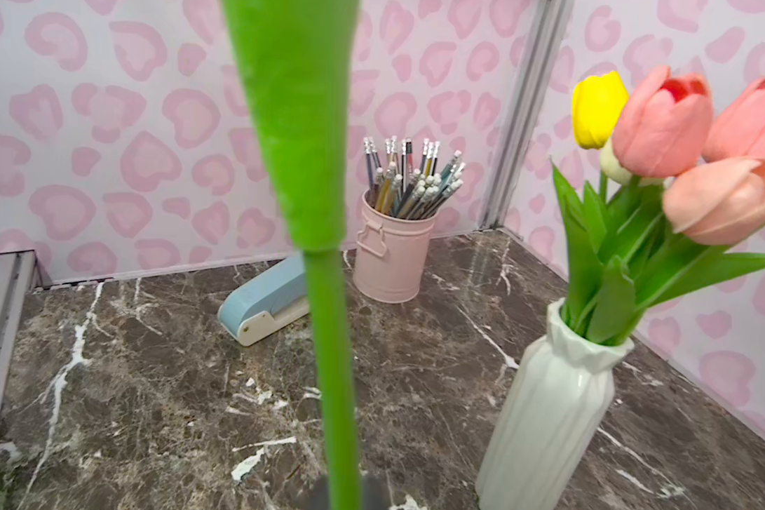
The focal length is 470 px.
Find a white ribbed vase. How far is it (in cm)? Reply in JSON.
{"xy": [559, 398], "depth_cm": 30.4}
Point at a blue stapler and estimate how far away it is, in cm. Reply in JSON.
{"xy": [270, 302], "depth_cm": 51.0}
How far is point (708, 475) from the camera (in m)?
0.443
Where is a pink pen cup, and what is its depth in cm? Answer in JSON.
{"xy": [391, 240], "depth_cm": 55.8}
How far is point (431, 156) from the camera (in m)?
0.585
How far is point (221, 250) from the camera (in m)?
0.702
